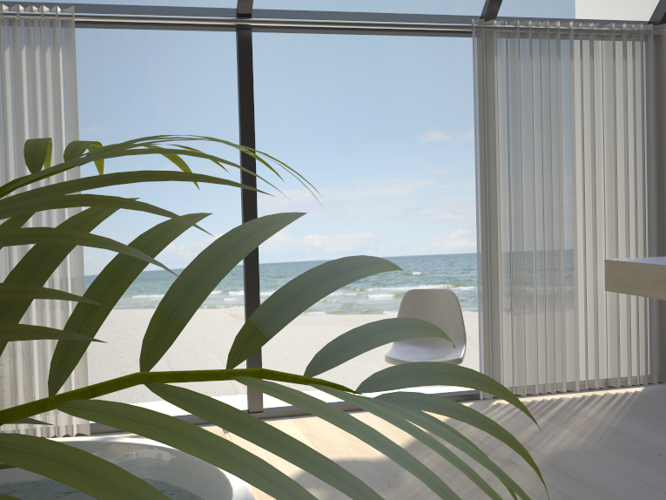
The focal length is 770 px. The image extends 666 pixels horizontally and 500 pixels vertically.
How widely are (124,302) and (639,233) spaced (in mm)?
10819

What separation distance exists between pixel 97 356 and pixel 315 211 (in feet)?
15.6

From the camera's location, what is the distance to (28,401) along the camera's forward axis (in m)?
3.68

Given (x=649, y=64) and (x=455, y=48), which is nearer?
(x=649, y=64)

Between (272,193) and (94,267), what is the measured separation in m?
3.50

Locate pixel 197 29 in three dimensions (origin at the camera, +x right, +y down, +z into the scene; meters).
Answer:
(-0.70, -1.14, 3.94)

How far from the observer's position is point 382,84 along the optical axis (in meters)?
14.4

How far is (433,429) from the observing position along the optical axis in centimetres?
38

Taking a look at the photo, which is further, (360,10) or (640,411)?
(360,10)

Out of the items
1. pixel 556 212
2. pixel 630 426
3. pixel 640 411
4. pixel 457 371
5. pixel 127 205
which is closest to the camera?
pixel 127 205

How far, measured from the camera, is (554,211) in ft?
14.4

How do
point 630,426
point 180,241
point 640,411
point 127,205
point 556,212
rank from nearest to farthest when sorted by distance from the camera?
point 127,205
point 630,426
point 640,411
point 556,212
point 180,241

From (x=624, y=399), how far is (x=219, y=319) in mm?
10611

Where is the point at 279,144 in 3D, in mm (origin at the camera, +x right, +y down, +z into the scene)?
(-1011, -1977, 14329)

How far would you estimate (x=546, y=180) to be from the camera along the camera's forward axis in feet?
14.3

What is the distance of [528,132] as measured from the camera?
169 inches

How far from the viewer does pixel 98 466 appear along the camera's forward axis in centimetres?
26

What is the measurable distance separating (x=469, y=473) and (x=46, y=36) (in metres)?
3.73

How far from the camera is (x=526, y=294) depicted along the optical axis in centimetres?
437

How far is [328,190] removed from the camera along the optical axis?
14.5 metres

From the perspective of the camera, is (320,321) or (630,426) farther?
(320,321)

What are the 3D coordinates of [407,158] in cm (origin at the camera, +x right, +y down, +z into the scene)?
(138, -173, 1451)

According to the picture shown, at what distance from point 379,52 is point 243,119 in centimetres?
1092
